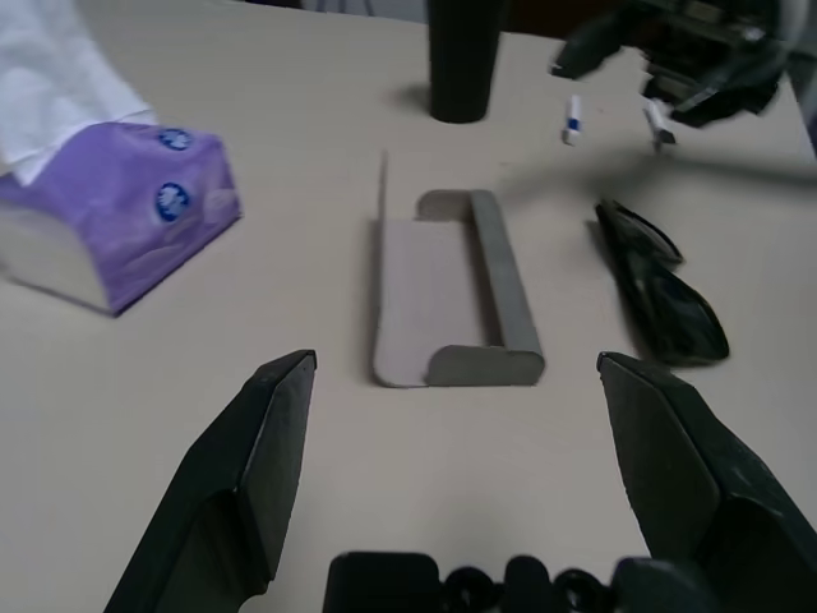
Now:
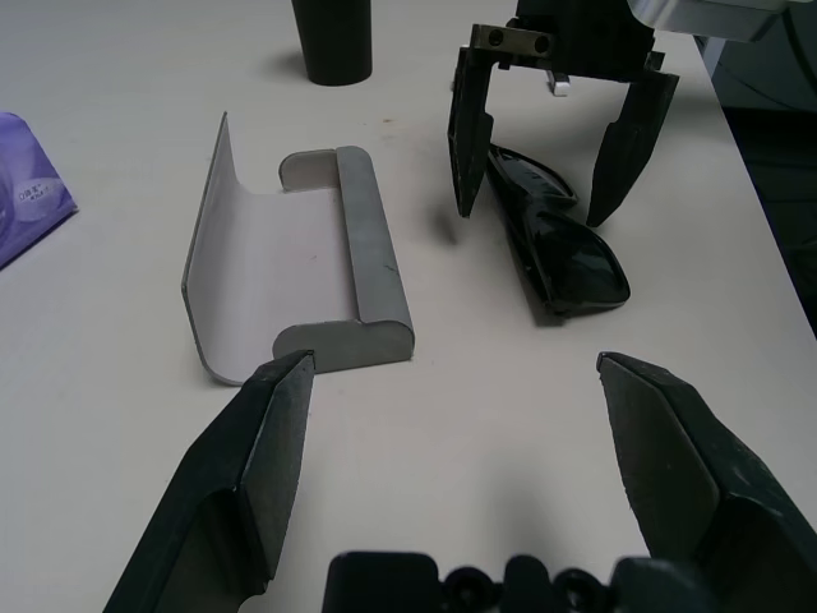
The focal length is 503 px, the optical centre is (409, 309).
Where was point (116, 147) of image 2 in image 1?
[265, 161]
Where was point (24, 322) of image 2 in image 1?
[211, 310]
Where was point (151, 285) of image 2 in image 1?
[311, 291]
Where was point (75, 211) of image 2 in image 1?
[240, 217]
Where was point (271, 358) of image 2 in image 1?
[421, 368]
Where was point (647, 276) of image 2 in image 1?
[746, 338]
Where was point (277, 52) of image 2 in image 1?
[400, 85]
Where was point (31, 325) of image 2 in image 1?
[217, 313]
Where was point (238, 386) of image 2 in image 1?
[397, 387]
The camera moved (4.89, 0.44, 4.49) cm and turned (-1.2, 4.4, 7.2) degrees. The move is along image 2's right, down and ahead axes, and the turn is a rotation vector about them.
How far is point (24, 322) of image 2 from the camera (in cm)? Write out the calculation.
In image 1: (211, 310)
Lens distortion: small
Corrected for the turn = (211, 310) rotated by (1.2, -4.4, -7.2) degrees = (166, 327)
Shift in x = 166 − 24 = 142 px
Pixels from centre = 166 − 409 = -243 px
Depth = (focal length × move right − pixels from centre × move ahead) ÷ shift = (503 × 4.89 − (-243) × 4.49) ÷ 142 = (2459.67 − (-1091.07)) ÷ 142 = 3550.74 ÷ 142 = 25.0 cm
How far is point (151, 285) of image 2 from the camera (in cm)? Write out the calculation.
In image 1: (311, 291)
Lens distortion: small
Corrected for the turn = (311, 291) rotated by (1.2, -4.4, -7.2) degrees = (268, 295)
Shift in x = 268 − 151 = 117 px
Pixels from centre = 268 − 409 = -141 px
Depth = (focal length × move right − pixels from centre × move ahead) ÷ shift = (503 × 4.89 − (-141) × 4.49) ÷ 117 = (2459.67 − (-633.09)) ÷ 117 = 3092.76 ÷ 117 = 26.4 cm
